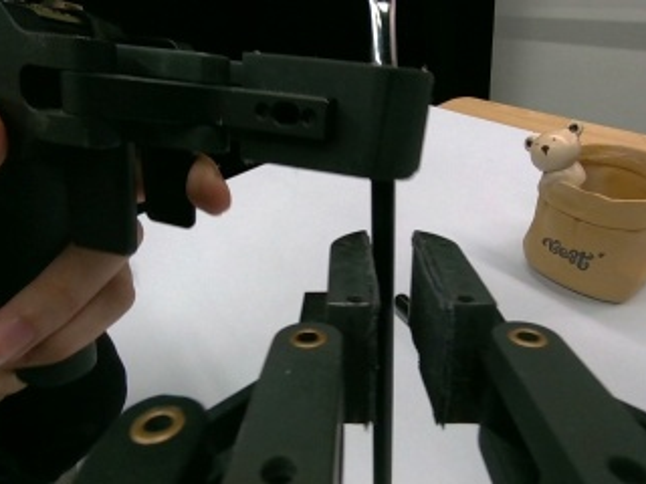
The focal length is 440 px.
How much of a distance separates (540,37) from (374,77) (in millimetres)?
1618

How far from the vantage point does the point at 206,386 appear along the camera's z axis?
280 millimetres

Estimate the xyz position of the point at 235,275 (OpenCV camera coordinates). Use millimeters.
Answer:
(-72, 28, 371)

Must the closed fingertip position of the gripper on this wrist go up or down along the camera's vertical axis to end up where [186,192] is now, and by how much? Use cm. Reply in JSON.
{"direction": "up", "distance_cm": 2.4}

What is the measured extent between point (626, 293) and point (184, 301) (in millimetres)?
312

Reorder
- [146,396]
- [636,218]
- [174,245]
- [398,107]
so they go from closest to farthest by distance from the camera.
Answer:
[398,107]
[636,218]
[146,396]
[174,245]

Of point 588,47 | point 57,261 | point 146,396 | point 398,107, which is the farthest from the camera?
point 588,47

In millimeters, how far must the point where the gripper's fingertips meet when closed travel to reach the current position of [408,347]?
175

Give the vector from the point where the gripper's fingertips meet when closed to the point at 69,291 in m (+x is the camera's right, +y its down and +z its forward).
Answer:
(-0.091, 0.008, 0.022)

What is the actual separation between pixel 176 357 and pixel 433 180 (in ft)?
0.934

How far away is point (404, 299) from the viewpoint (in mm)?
292

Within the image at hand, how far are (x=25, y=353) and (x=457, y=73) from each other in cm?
161.5

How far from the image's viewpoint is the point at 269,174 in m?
0.524

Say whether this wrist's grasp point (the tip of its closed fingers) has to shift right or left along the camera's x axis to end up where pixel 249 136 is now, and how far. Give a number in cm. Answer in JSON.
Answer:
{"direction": "left", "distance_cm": 3.3}

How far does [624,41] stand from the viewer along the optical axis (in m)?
1.204

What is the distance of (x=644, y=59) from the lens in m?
1.186

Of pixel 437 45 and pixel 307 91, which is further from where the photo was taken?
pixel 437 45

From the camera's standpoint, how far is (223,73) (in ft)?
0.332

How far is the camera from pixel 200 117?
0.311 feet

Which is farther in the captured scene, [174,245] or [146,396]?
[174,245]

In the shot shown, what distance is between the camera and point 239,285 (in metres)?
0.359

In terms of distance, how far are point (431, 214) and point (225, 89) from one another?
31.7 cm

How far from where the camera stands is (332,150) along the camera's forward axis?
3.71 inches

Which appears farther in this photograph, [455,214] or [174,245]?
[174,245]

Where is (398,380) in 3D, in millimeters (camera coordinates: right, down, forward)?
(45, 81, 255)

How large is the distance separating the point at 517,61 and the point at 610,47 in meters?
0.311

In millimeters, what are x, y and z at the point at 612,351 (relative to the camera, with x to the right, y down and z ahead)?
(164, 62, 237)
